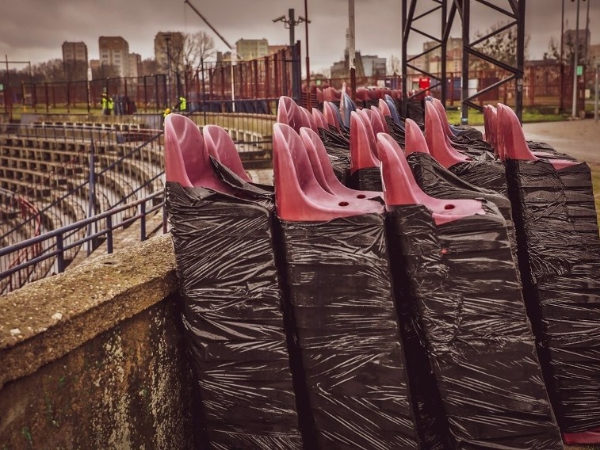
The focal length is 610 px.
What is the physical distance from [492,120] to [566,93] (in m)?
35.5

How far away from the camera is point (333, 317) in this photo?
224 centimetres

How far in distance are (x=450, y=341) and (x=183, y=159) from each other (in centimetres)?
124

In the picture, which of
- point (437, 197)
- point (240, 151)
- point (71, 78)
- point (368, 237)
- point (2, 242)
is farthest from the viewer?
point (71, 78)

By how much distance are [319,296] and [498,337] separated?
68 cm

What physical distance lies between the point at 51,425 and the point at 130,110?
3099 cm

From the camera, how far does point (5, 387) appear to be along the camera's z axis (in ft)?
5.78

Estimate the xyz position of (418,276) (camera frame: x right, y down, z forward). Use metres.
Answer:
(0.44, 0.19, 2.24)

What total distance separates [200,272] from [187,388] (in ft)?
2.14

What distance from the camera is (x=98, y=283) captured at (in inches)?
89.9

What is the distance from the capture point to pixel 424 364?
2343mm

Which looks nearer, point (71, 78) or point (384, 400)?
point (384, 400)

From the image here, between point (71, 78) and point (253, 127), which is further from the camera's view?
point (71, 78)

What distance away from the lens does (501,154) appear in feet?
11.7

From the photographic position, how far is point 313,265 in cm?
223

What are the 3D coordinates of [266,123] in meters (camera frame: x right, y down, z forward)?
(-0.89, -2.71, 16.32)

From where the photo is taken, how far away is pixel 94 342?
84.6 inches

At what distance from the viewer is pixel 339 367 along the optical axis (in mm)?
2259

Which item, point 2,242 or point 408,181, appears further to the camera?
point 2,242

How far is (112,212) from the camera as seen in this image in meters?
5.93

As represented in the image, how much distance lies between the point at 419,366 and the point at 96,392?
122 centimetres

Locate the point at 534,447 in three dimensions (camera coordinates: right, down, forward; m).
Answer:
(0.89, 0.84, 2.28)

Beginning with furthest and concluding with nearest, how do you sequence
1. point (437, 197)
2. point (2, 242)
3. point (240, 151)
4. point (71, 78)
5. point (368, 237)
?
point (71, 78)
point (2, 242)
point (240, 151)
point (437, 197)
point (368, 237)
